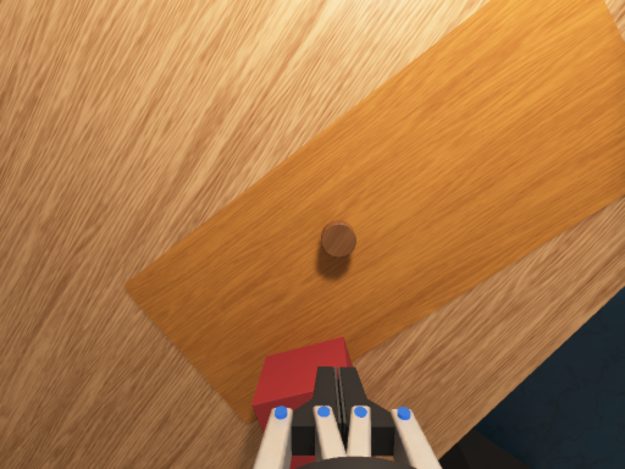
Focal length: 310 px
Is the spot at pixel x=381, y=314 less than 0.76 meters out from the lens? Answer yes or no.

yes

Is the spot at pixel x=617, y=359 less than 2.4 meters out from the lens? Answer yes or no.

yes

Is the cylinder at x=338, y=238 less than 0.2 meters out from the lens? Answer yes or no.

no

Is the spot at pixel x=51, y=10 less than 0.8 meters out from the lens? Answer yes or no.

yes

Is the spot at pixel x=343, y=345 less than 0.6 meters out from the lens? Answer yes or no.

yes

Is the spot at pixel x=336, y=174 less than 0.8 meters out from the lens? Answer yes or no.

yes

